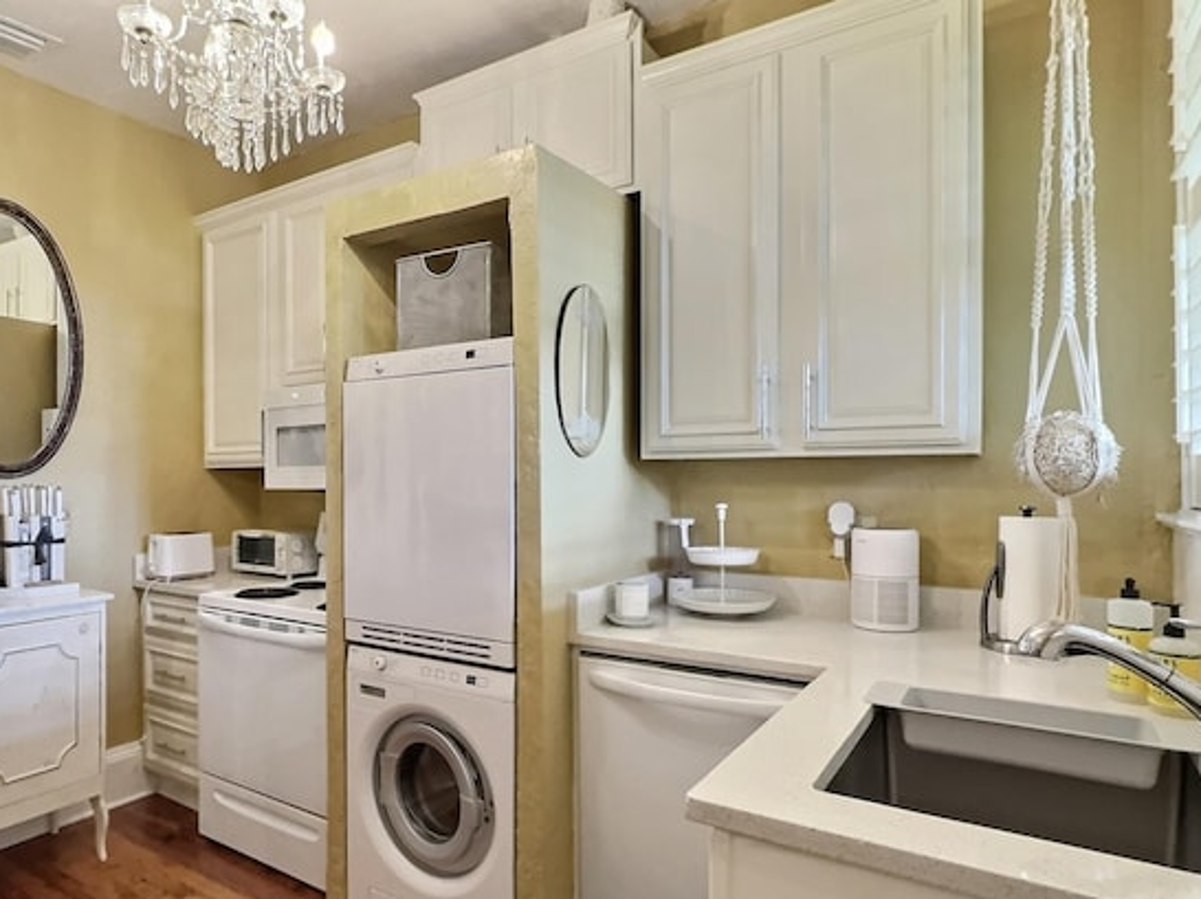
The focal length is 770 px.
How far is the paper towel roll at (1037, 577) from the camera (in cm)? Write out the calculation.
Opposite edges: (1017, 515), (1016, 639)
Actual span: about 27.9 cm
Span in the image = sqrt((1017 - 1016)^2 + (639 - 515)^2) = 124 px
Depth = focal length * actual span / span in the image = 770 * 27.9 / 124 = 173.2 cm
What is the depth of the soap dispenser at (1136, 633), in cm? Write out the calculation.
Opposite edges: (1130, 577), (1130, 700)
Actual span: about 22.5 cm
Span in the image = 700 - 577 = 123 px
Depth = focal length * actual span / span in the image = 770 * 22.5 / 123 = 140.9 cm
